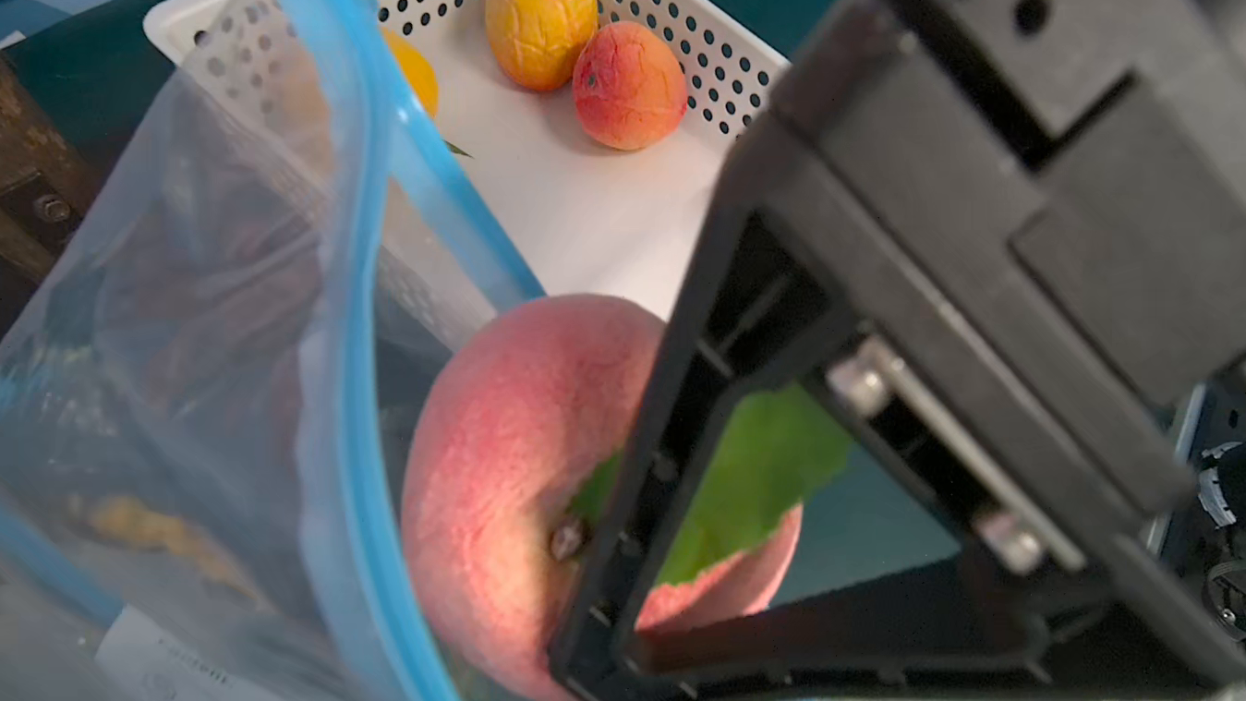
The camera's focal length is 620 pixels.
The estimated width of the peach at pixel (627, 69) is 6.8 centimetres.
